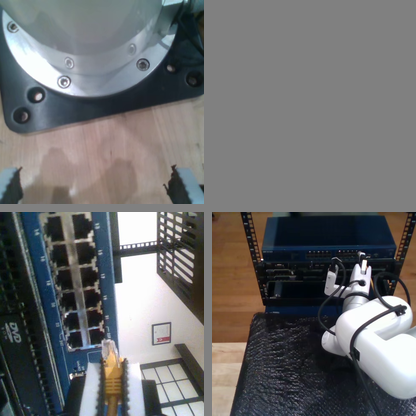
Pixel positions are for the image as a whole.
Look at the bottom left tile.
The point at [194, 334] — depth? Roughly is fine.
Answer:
20 ft
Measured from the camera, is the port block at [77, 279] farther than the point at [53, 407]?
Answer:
nope
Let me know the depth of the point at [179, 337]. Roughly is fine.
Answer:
20 ft
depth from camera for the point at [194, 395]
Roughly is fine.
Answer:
15 ft
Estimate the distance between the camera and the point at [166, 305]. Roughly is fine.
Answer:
18 ft
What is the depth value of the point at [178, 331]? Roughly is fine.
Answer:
19 ft
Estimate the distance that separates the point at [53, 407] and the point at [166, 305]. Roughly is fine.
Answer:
18 ft
